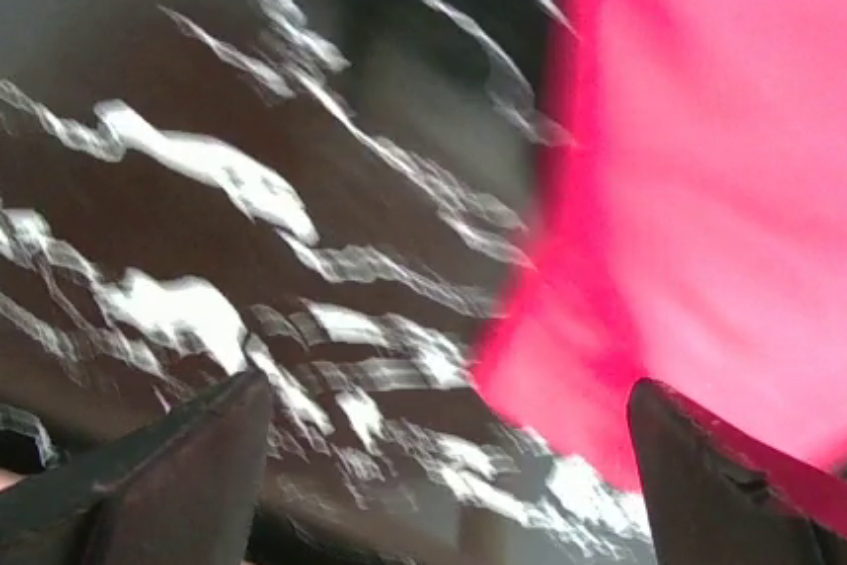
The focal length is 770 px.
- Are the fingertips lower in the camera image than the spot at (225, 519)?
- Nope.
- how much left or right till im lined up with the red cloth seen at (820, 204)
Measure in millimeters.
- Right 87 millimeters.
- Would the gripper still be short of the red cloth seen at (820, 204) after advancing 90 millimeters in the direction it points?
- Nope.
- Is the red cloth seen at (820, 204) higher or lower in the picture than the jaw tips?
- Higher.
